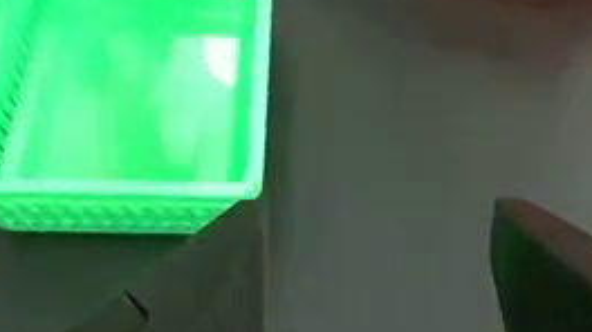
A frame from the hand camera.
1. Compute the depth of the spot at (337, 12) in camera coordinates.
approx. 33.9 cm
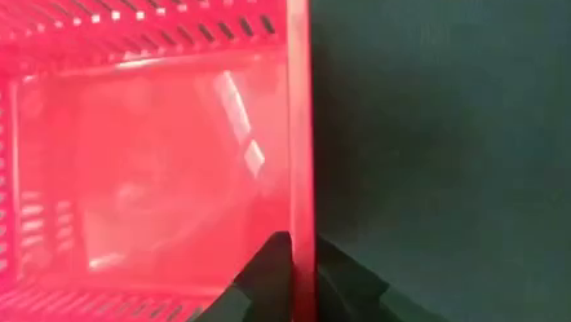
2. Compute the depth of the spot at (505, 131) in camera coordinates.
approx. 14.3 cm
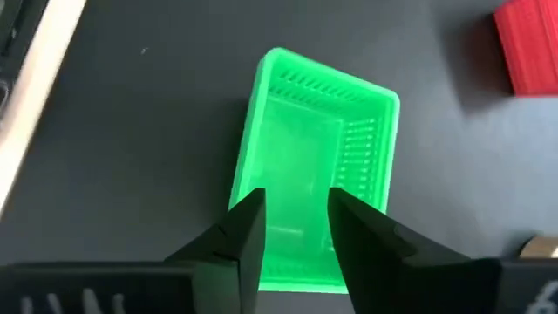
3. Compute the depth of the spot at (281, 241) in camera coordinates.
approx. 24.6 cm
